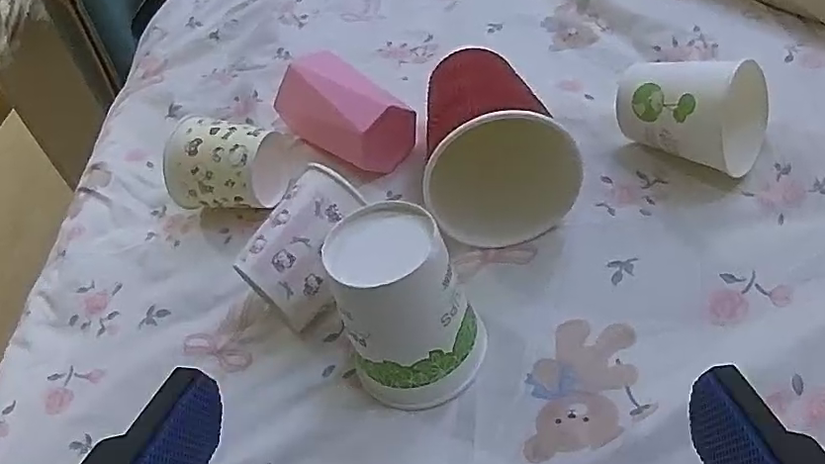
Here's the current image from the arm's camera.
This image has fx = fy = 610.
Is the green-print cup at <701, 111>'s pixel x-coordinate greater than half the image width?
yes
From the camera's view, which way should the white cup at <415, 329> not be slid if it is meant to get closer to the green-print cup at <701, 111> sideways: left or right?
left
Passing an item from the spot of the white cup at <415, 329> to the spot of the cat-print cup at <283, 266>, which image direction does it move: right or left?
left
